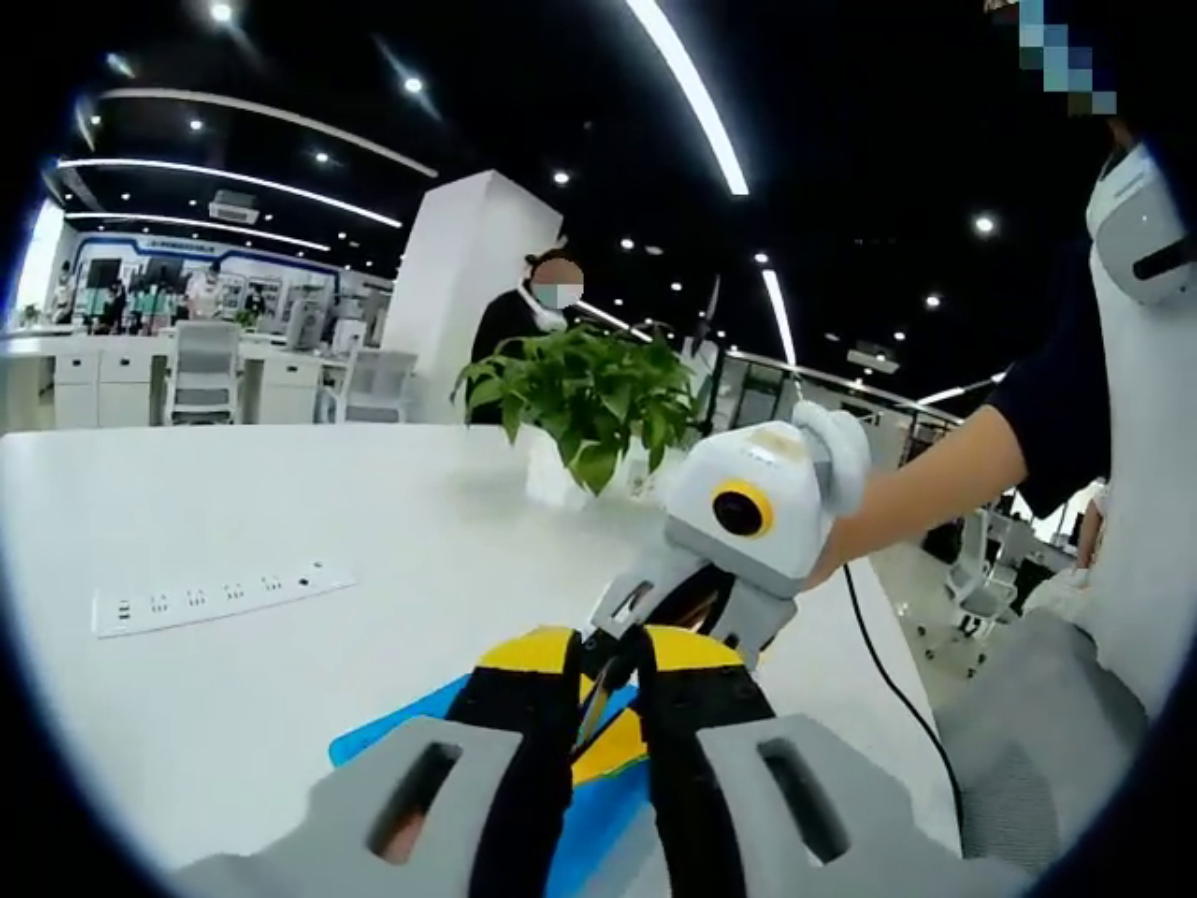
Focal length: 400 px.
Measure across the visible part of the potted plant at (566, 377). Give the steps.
Actual size: about 35.7 cm
Edge pixels: (508, 340), (675, 448)
Apparent size = sqrt((675 - 508)^2 + (448 - 340)^2) = 199 px
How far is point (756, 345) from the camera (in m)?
5.45
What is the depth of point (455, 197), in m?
2.87
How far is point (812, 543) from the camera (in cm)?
14.6
